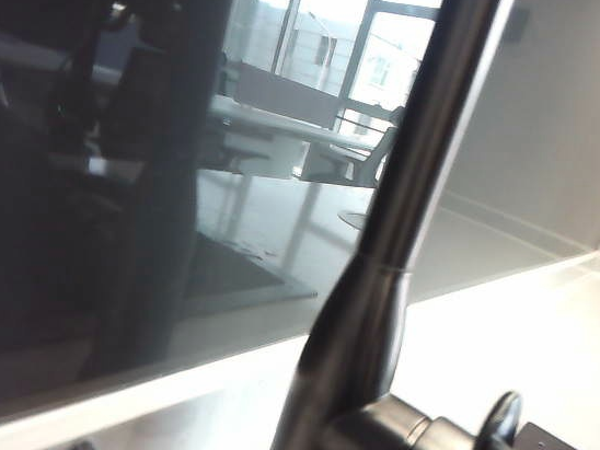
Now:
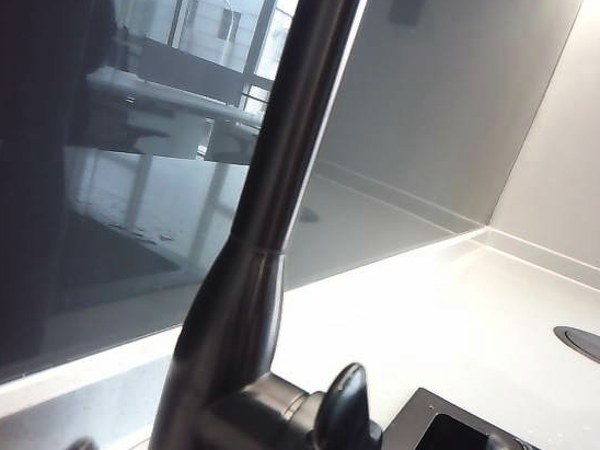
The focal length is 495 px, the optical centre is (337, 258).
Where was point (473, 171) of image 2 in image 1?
[582, 193]
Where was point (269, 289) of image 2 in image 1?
[394, 307]
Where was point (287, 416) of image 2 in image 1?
[410, 440]
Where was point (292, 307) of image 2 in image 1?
hidden
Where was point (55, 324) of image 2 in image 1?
[187, 331]
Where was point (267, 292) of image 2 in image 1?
[391, 311]
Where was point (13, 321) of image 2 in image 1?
[153, 326]
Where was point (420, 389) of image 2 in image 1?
[529, 424]
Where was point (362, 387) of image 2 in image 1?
[513, 415]
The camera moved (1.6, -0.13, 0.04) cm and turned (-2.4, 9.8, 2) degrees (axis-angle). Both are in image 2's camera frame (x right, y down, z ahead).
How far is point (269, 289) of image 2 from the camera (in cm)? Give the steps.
Same point in image 1: (394, 307)
Lens distortion: small
Corrected for the turn = (394, 307) rotated by (2.4, -9.8, -2) degrees = (310, 285)
Shift in x = 310 - 269 = 41 px
Pixels from centre = 310 - 337 = -27 px
Depth = (focal length · move right - pixels from centre · move ahead) / shift = (495 · 1.6 - (-27) · 0.04) / 41 = (792 - (-1.08)) / 41 = 793.08 / 41 = 19.3 cm
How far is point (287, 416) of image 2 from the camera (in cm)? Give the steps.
Same point in image 1: (410, 440)
Lens distortion: small
Corrected for the turn = (410, 440) rotated by (2.4, -9.8, -2) degrees = (330, 414)
Shift in x = 330 - 287 = 43 px
Pixels from centre = 330 - 337 = -7 px
Depth = (focal length · move right - pixels from centre · move ahead) / shift = (495 · 1.6 - (-7) · 0.04) / 43 = (792 - (-0.28)) / 43 = 792.28 / 43 = 18.4 cm
